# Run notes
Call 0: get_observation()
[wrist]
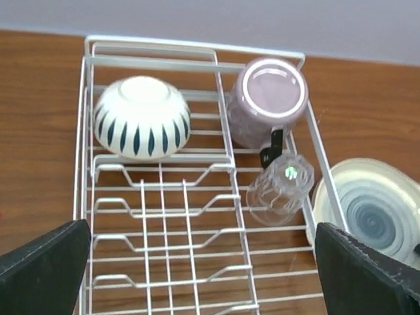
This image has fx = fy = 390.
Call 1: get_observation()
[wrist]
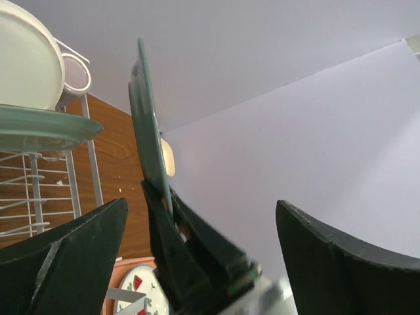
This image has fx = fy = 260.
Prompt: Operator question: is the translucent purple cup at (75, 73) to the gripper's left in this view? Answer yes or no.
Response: yes

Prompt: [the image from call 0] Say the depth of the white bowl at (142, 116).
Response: About 40.6 cm.

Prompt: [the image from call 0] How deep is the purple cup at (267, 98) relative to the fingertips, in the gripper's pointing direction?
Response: Around 26.2 cm to go.

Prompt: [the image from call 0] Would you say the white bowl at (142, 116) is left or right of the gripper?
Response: The answer is left.

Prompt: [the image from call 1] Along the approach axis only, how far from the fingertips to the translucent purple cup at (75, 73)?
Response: Estimated 35.4 cm.

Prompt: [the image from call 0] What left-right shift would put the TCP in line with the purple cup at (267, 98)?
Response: About 5.9 cm to the right.

